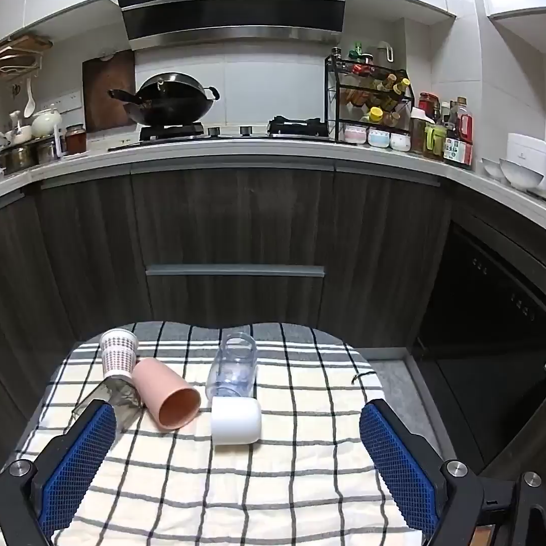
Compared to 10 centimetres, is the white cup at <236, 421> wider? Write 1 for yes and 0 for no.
0
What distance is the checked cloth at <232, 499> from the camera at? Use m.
0.349 metres.
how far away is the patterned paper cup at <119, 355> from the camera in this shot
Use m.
0.494 metres.
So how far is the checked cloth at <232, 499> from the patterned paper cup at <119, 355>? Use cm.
29.4 centimetres.
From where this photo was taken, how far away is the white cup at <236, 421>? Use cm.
38.9 centimetres.
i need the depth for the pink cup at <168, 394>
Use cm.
40.8 centimetres.
